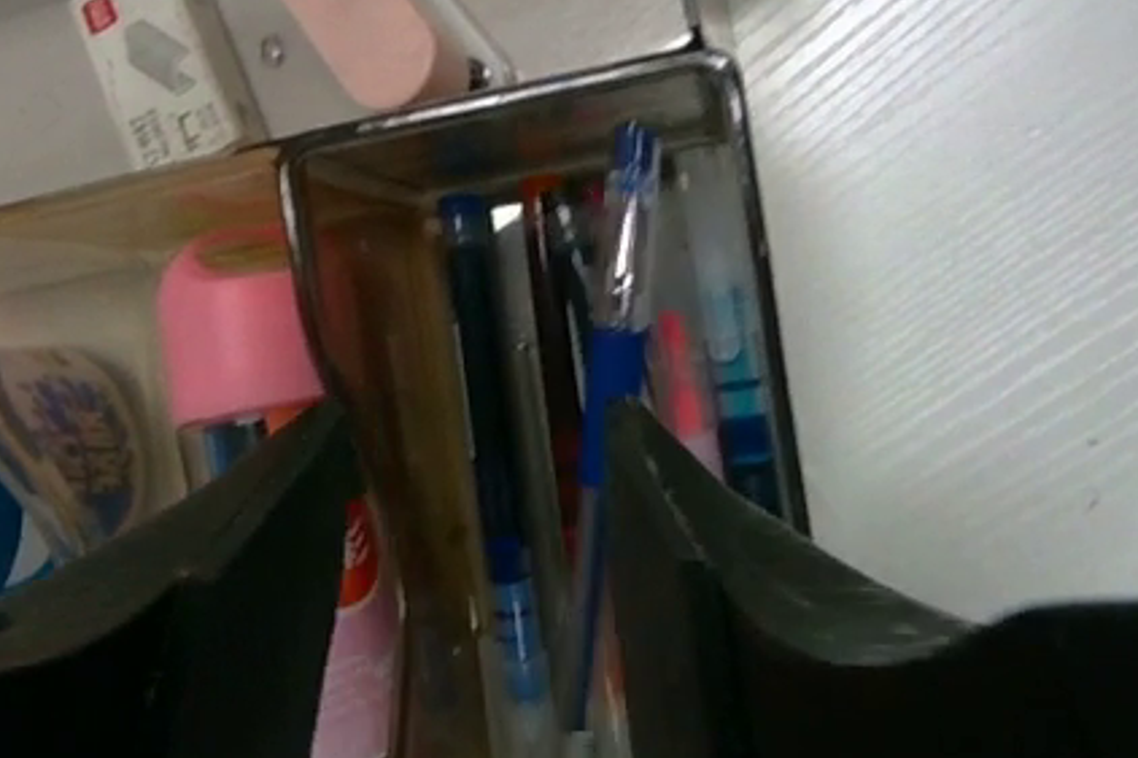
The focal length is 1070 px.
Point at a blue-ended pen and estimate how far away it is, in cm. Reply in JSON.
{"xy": [462, 211], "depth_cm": 23.7}
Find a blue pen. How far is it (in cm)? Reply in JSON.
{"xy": [629, 203], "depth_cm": 20.2}
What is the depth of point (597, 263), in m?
0.210
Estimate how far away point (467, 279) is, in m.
0.235
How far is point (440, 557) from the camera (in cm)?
22.6
